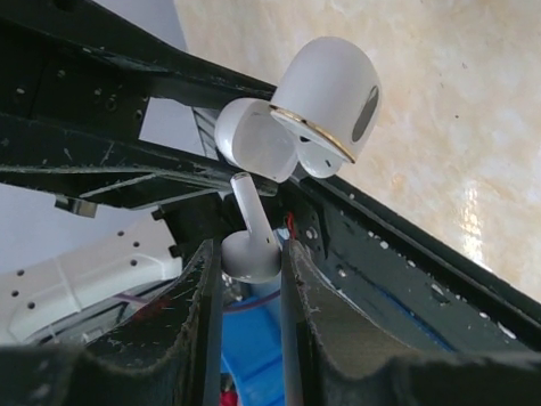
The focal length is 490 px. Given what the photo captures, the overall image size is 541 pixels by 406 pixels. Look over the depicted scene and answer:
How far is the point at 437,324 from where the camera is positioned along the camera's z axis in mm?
402

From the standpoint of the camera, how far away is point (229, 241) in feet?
0.454

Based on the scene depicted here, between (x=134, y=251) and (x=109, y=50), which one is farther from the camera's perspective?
(x=134, y=251)

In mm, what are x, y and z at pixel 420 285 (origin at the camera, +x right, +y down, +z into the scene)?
(121, 66, 402)

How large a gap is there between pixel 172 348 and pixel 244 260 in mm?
66

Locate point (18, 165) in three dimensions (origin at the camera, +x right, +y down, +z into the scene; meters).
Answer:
(-0.078, -0.011, 0.150)

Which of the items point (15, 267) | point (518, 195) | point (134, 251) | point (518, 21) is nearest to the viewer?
point (518, 21)

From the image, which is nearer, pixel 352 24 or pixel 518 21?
pixel 518 21

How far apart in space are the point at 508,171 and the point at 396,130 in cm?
9.2

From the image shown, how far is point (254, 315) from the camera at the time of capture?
3.055 ft

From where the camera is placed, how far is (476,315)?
0.351m

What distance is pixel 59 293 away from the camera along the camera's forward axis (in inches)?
18.79

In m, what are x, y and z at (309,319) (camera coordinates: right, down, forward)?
(0.007, 0.020, 0.085)

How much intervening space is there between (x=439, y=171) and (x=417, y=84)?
0.194 ft

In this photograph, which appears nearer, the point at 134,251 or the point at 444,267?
the point at 444,267

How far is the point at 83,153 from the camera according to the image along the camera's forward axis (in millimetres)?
154

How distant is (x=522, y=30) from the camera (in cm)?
22.2

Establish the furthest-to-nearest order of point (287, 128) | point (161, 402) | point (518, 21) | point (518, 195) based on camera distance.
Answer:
point (518, 195)
point (518, 21)
point (287, 128)
point (161, 402)

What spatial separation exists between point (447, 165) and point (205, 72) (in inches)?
8.02

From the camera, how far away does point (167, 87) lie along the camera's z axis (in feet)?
0.588

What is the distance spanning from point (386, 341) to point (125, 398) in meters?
0.044

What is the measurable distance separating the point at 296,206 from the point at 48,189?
39.0cm

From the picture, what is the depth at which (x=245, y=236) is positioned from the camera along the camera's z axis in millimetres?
138
